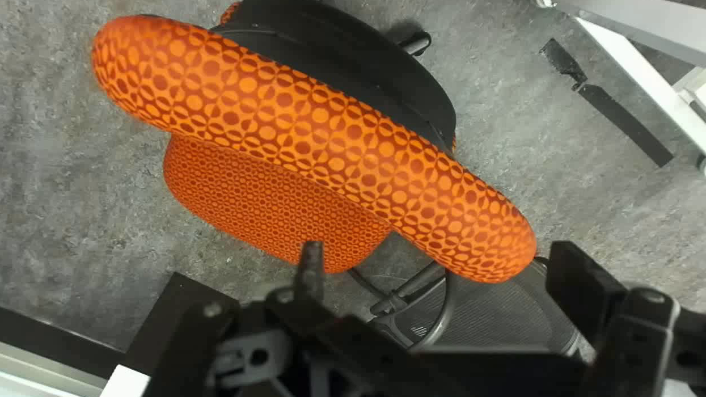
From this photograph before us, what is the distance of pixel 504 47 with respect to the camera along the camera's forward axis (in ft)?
3.798

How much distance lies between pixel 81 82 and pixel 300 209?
936 mm

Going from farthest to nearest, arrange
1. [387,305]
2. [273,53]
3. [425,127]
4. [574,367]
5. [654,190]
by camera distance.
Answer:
[654,190] → [387,305] → [425,127] → [273,53] → [574,367]

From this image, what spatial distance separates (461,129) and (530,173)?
28.6 centimetres

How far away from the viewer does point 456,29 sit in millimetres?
1140

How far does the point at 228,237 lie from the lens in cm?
155.4

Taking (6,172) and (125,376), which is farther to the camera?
(6,172)

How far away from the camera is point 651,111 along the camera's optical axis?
122.9 cm

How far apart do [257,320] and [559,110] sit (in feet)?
4.372

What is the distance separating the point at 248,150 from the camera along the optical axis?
13.83 inches

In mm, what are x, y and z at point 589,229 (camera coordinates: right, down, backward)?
(824, 108, -1450)

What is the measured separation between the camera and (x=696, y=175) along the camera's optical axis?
1329mm

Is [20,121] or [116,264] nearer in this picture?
[20,121]

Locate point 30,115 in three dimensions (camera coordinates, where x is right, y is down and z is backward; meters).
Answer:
(-1.048, -0.268, -1.357)

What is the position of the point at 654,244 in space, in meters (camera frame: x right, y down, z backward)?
(1.063, 0.164, -1.469)

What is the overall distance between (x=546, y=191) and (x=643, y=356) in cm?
142.8

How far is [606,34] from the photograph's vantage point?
3.108ft

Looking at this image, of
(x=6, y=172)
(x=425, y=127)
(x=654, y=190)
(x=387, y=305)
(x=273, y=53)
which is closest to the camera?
(x=273, y=53)

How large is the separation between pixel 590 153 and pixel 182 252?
1.475 m

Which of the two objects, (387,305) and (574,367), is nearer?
(574,367)

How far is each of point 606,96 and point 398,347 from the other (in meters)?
1.375

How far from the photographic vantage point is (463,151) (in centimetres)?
132.8

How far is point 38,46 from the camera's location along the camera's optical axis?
1.239 meters
